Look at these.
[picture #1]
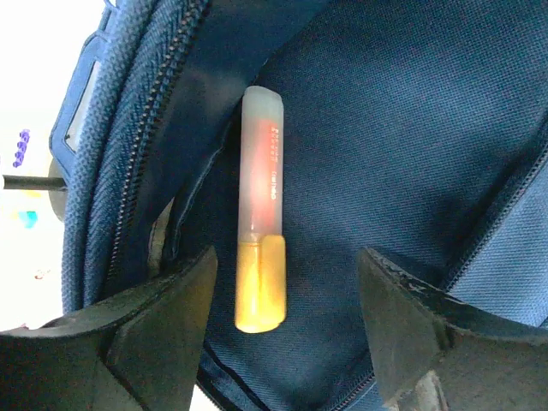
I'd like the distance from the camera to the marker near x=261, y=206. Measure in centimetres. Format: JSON {"result_cm": 15.8}
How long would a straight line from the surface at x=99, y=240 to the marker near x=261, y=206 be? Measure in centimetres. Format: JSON {"result_cm": 7.4}
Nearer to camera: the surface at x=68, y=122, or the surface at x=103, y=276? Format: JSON {"result": "surface at x=103, y=276"}
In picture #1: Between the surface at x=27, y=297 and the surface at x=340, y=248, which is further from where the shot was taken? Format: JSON {"result": "surface at x=27, y=297"}
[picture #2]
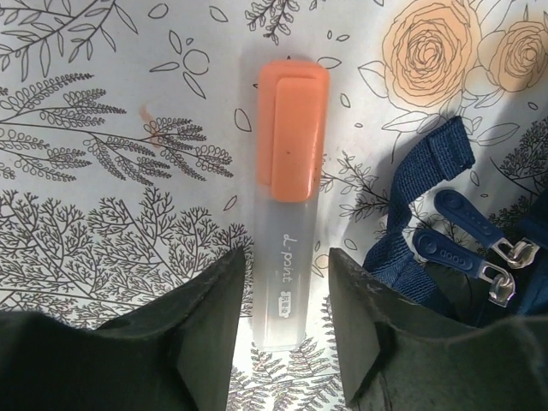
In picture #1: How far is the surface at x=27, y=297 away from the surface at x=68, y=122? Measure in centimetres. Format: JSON {"result_cm": 25.5}
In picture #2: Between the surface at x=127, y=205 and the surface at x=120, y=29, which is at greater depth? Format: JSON {"result": "surface at x=127, y=205"}
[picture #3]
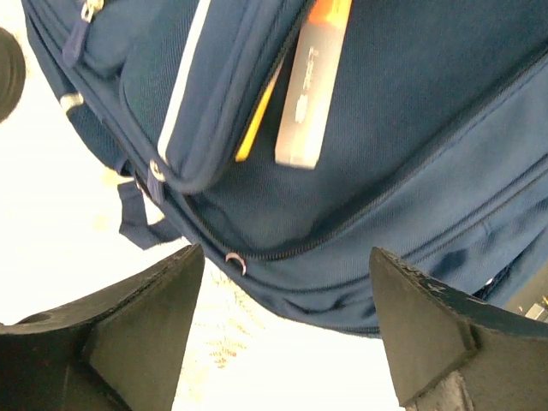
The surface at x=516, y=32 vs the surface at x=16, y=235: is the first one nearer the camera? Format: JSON {"result": true}
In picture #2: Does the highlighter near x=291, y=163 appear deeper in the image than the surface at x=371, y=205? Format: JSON {"result": false}
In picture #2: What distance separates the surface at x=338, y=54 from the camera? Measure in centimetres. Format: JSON {"result_cm": 12.9}
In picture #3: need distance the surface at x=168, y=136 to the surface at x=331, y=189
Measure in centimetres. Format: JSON {"result_cm": 8.5}
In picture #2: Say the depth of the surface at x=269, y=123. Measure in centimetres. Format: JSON {"result_cm": 11.9}
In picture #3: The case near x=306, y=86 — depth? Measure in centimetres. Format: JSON {"result_cm": 18.7}
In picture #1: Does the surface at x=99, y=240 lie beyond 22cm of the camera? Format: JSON {"result": false}
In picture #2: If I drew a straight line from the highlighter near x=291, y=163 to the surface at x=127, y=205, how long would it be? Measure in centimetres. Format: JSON {"result_cm": 6.2}
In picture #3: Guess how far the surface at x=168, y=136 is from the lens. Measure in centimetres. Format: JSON {"result_cm": 16.6}
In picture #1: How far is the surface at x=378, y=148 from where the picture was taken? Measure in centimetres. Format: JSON {"result_cm": 15.3}
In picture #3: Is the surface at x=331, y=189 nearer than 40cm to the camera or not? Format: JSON {"result": true}
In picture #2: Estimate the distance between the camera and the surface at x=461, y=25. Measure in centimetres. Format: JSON {"result_cm": 13.3}
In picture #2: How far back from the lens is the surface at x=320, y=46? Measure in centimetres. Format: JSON {"result_cm": 12.7}
